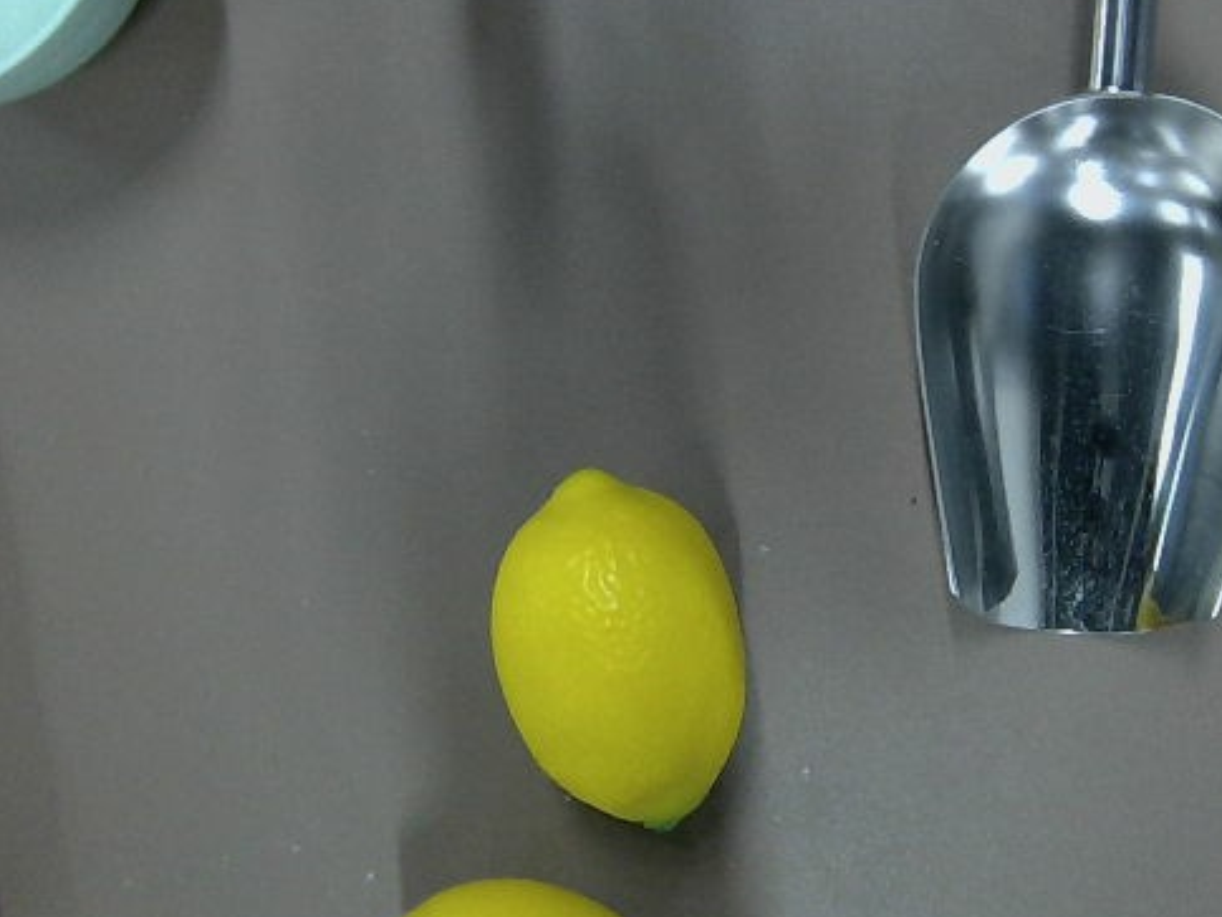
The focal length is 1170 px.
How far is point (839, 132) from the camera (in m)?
0.349
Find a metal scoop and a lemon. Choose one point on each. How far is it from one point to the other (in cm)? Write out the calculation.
Metal scoop: at (1114, 276), depth ≈ 30.1 cm
Lemon: at (619, 650), depth ≈ 28.4 cm
Difference in the image plane ≈ 15.6 cm
Depth difference = 30.1 - 28.4 = 1.7 cm
Straight-line distance = √(difference in the image plane² + depth difference²) = √(15.6² + 1.7²) = 15.7 cm
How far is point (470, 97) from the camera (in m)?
0.362
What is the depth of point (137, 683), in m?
0.364
